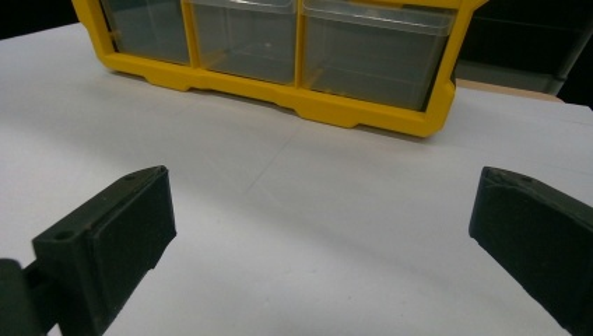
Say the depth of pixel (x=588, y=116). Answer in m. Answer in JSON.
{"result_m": 0.323}
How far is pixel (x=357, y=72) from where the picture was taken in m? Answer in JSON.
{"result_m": 0.267}
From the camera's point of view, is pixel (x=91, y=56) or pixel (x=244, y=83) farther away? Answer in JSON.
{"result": "pixel (x=91, y=56)"}
